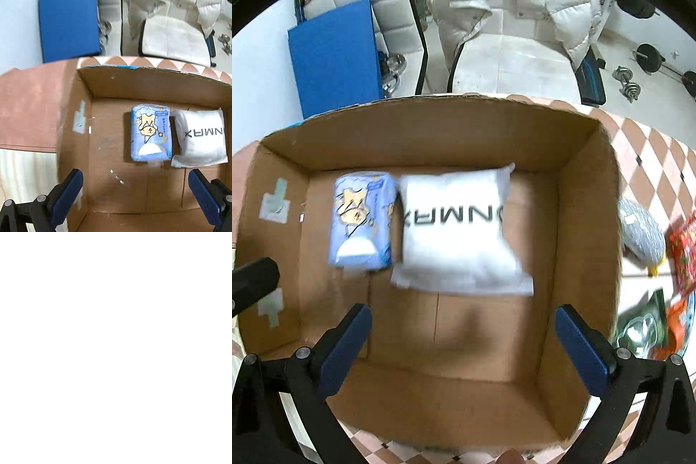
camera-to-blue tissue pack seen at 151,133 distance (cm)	24.3
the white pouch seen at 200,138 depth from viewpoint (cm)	20.9
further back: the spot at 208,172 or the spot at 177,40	spot at 177,40
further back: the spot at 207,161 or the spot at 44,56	spot at 44,56
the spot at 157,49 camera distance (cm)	65.3
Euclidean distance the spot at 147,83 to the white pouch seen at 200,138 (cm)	14.0
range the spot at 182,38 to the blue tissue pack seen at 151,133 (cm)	75.7
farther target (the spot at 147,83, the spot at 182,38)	spot at 182,38
